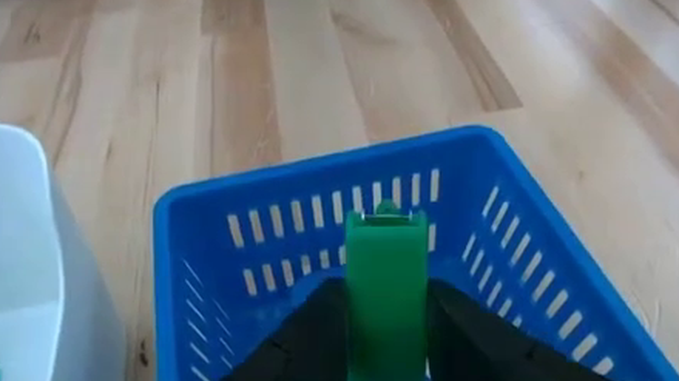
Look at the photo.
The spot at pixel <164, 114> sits 27.5 cm from the camera.
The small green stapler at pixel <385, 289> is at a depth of 10.9 cm.
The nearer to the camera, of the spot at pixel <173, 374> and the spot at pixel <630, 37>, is the spot at pixel <173, 374>.
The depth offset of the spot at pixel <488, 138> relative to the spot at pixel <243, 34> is -16.4 cm.
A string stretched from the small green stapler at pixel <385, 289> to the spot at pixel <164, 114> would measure 20.6 cm.
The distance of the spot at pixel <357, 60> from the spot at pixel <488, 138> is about 15.7 cm.
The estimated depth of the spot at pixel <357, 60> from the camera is 30.4 cm.
